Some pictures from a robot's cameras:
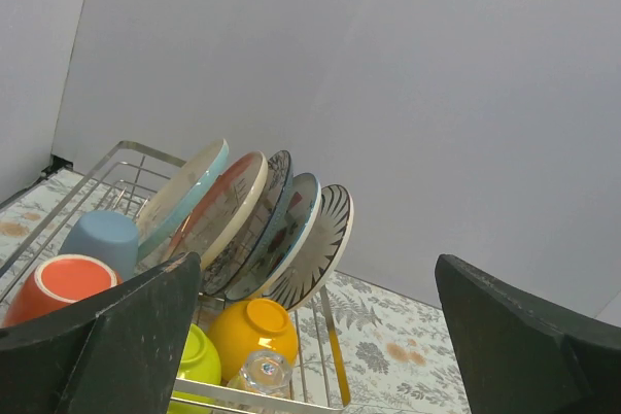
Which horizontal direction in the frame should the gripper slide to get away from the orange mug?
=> right
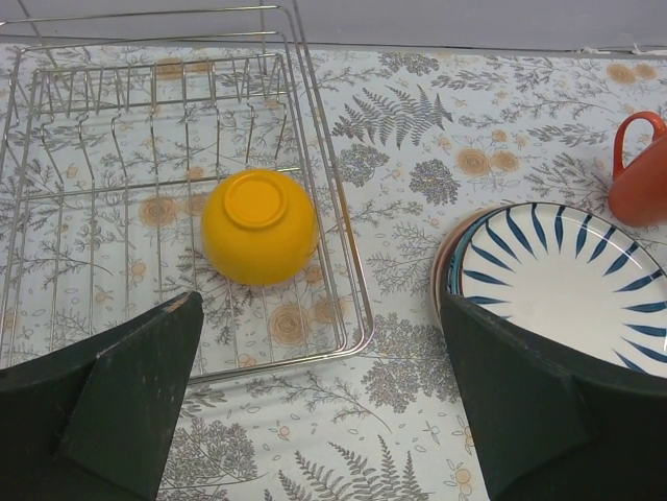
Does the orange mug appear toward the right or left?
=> right
